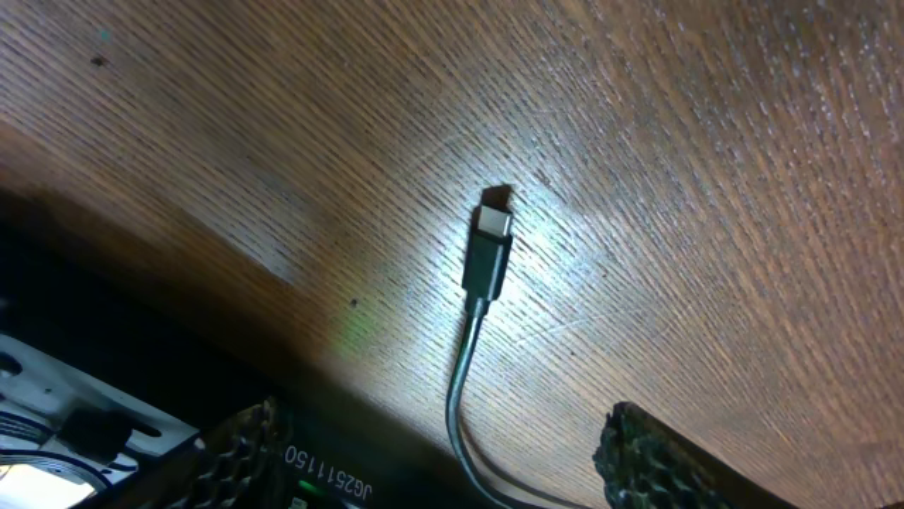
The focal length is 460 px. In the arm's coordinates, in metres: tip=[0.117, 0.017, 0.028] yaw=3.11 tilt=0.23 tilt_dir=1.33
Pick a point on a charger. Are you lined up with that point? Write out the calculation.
Charger: at (489, 255)
Going straight down, the gripper lands at: (456, 283)
Error right in the image ≈ 0.009 m
Error up in the image ≈ 0.014 m
Image right, in the arm's axes = (cos(yaw), sin(yaw)) = (cos(3.11), sin(3.11)) = (-1.000, 0.032)
Image up, in the arm's axes = (-sin(yaw), cos(yaw)) = (-0.032, -1.000)
Move = error right × image right + error up × image up = 0.009 × (-1.000, 0.032) + 0.014 × (-0.032, -1.000) = (-0.009, -0.014) m
New position = tip + move = (0.117, 0.017) + (-0.009, -0.014) = (0.108, 0.003) m
Distance to move = √((-0.009)² + (-0.014)²) = 0.017 m
Lined up (within 0.02 m)? 0.017 < 0.02, so yes
